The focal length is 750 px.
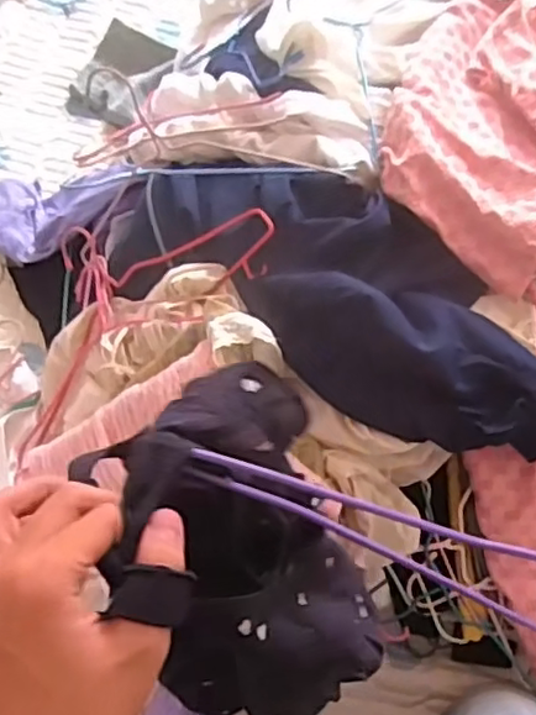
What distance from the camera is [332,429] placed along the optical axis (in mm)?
728

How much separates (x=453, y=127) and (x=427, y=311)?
0.230 meters

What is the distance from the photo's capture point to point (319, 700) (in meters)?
0.482

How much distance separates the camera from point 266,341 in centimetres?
72.8

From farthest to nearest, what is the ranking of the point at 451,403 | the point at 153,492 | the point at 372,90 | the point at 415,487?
the point at 372,90
the point at 415,487
the point at 451,403
the point at 153,492

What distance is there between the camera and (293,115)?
0.854m

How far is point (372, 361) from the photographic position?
0.706m

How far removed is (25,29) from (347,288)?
812mm

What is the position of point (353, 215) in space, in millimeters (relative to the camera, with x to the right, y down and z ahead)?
(90, -142, 777)

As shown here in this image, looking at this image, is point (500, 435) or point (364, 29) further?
point (364, 29)

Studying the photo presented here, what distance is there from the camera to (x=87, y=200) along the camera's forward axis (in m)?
1.009

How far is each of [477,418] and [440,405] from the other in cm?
4.4

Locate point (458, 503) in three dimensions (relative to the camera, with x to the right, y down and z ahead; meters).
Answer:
(0.216, 0.165, 0.815)

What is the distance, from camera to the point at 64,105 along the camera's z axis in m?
1.181

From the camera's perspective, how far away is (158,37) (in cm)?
121.1

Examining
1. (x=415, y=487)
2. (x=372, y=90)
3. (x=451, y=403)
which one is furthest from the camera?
(x=372, y=90)

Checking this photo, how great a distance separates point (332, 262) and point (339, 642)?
38.7cm

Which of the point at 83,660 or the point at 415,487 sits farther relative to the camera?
the point at 415,487

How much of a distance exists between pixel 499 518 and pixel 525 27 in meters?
0.636

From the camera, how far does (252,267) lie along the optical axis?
2.579ft

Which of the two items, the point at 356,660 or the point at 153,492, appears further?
the point at 356,660

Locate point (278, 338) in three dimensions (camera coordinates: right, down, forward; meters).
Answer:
(0.013, -0.016, 0.752)

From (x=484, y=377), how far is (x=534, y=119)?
0.368 m
